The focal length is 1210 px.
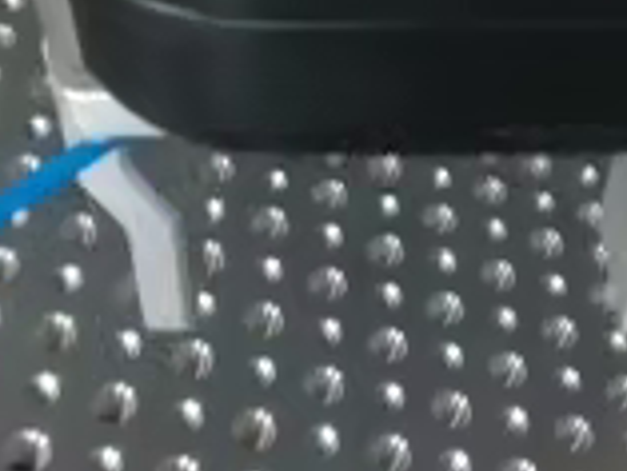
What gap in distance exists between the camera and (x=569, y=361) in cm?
27.7

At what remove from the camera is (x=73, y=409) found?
0.23m

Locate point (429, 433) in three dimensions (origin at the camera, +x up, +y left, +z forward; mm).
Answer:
(-41, -24, 253)

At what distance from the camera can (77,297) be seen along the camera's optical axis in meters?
0.25

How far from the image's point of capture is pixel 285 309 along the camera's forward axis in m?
0.26

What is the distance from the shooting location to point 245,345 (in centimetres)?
25.5

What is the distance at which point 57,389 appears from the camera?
236 millimetres

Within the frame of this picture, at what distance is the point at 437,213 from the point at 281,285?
5.1 cm

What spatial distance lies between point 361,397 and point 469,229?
6.2 cm

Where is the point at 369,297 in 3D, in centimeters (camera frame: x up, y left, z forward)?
(-1.4, -1.3, 27.4)

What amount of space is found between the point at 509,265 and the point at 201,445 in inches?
3.78

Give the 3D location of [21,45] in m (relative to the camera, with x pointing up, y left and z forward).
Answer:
(0.046, 0.071, 0.297)

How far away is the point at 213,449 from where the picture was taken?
0.24 meters

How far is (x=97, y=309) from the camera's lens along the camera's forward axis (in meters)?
0.25

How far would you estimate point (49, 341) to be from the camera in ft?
0.81
